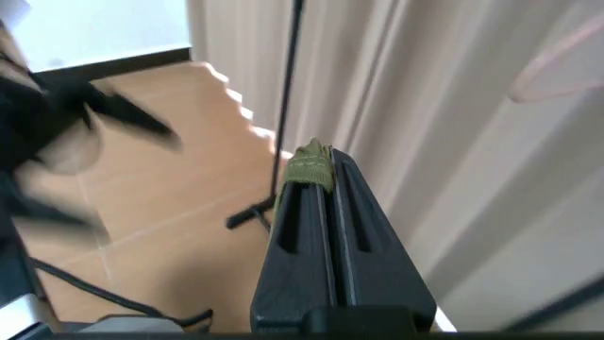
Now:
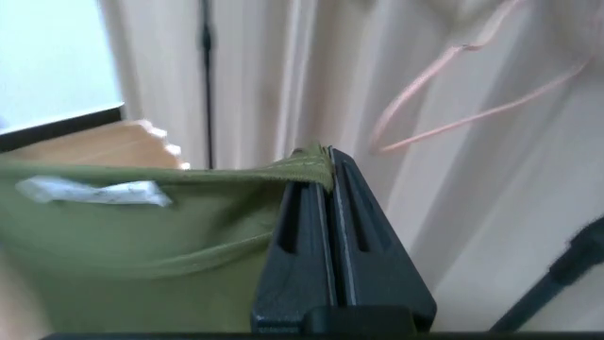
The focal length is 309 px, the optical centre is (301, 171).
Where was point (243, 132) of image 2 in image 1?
[313, 85]
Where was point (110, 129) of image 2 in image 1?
[178, 68]
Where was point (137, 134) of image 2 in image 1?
[201, 76]
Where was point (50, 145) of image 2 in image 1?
[125, 78]
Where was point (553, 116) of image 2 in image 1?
out of view
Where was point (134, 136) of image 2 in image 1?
[198, 77]
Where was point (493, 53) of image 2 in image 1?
out of view
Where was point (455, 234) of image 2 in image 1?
[521, 213]
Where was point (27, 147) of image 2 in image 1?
[106, 78]
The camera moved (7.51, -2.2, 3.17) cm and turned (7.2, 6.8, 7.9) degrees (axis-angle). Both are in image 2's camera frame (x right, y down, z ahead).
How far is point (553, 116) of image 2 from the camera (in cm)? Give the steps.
Same point in image 1: out of view, so can't triangulate
Estimated depth ~ 46.4 cm
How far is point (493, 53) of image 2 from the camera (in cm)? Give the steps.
Same point in image 1: out of view, so can't triangulate
Estimated depth ~ 46.5 cm
